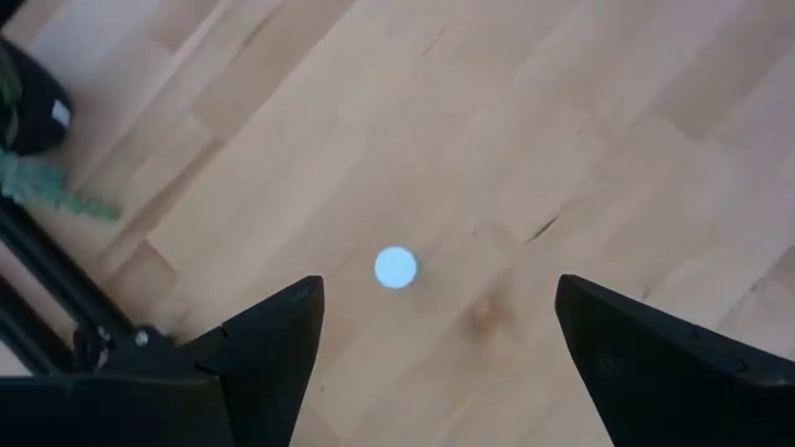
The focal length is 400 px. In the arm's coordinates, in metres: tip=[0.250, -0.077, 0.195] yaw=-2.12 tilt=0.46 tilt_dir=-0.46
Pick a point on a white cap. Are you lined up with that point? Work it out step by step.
White cap: pixel (395, 261)
Spot straight below the gripper: (427, 279)
Error right in the image ≈ -0.021 m
Error up in the image ≈ 0.013 m
Image right, in the arm's axes = (cos(yaw), sin(yaw)) = (cos(-2.12), sin(-2.12)) = (-0.522, -0.853)
Image up, in the arm's axes = (-sin(yaw), cos(yaw)) = (0.853, -0.522)
Move = error right × image right + error up × image up = -0.021 × (-0.522, -0.853) + 0.013 × (0.853, -0.522) = (0.022, 0.011) m
New position = tip + move = (0.250, -0.077) + (0.022, 0.011) = (0.272, -0.066) m
Distance to move = √(0.022² + 0.011²) = 0.025 m
Lined up (within 0.02 m)? 0.025 ≥ 0.02, so no
